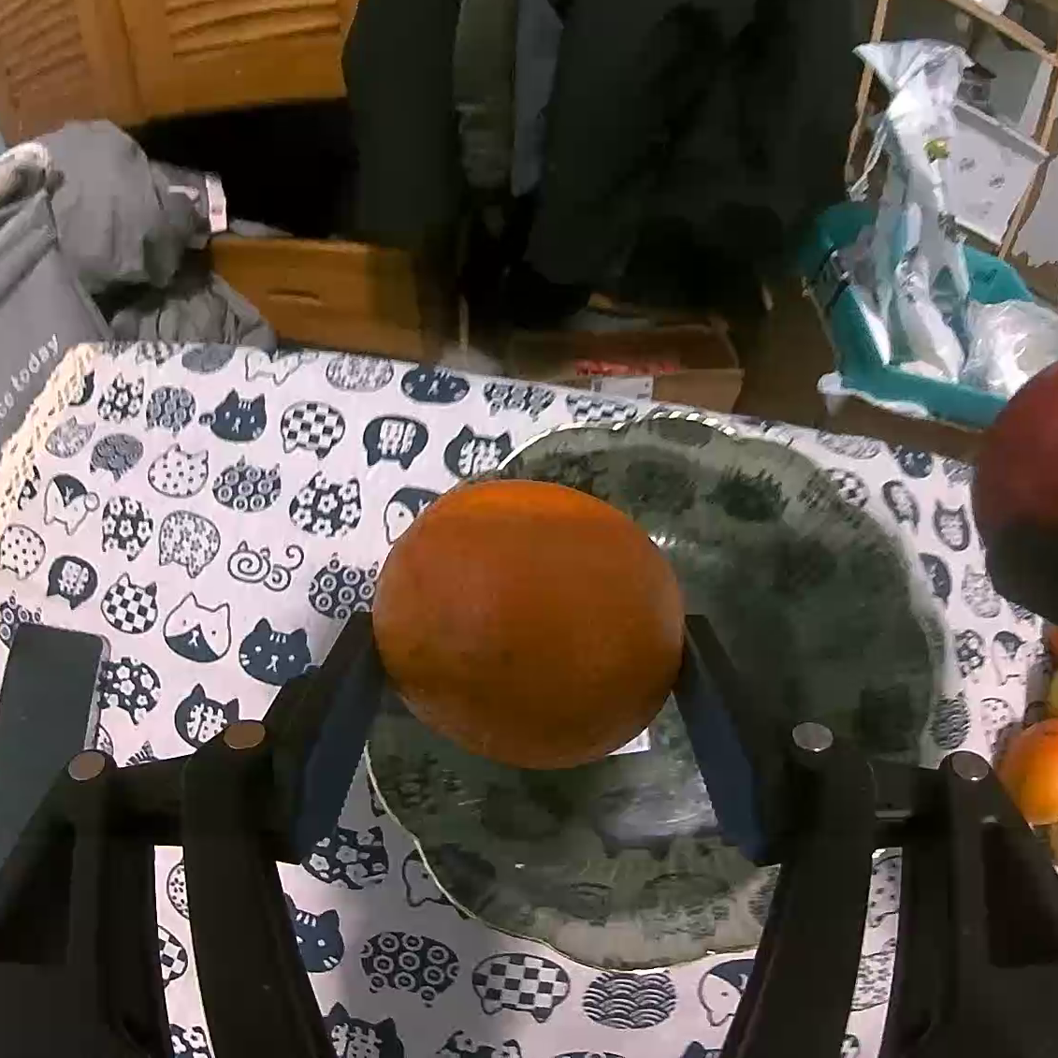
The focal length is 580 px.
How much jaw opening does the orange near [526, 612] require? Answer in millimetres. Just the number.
56
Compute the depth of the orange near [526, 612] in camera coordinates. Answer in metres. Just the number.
0.090
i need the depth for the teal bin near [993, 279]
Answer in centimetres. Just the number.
55.2
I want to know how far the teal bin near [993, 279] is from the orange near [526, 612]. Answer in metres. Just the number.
0.838
